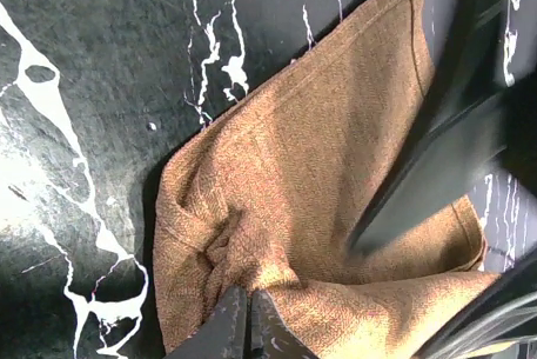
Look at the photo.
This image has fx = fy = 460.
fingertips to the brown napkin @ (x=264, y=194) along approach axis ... 0.042 metres
